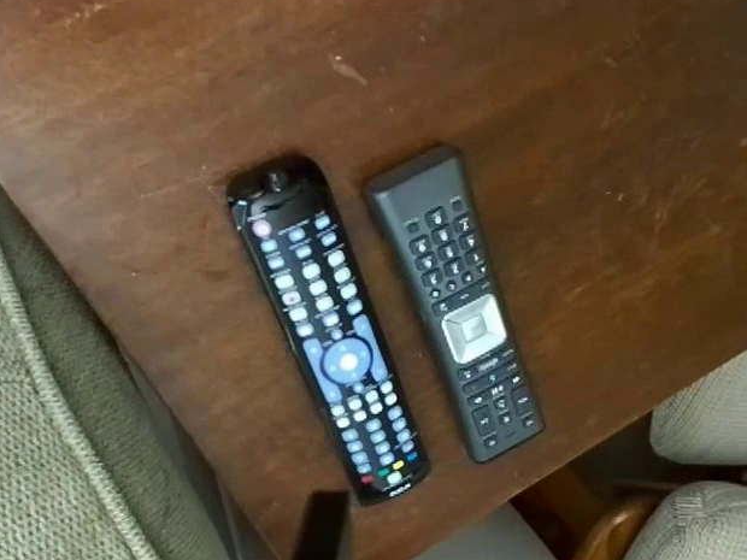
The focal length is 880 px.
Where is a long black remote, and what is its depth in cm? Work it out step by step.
Location: (289, 224)
Endpoints: (291, 347), (372, 312)
Span in pixels = √((372 - 291)² + (347 - 312)²) = 88 px
Actual span ≈ 4.5 cm
Depth = focal length · actual span / span in pixels = 880 · 4.5 / 88 = 45.0 cm
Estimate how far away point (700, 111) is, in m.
0.506
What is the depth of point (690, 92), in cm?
49.8
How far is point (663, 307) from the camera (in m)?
0.566
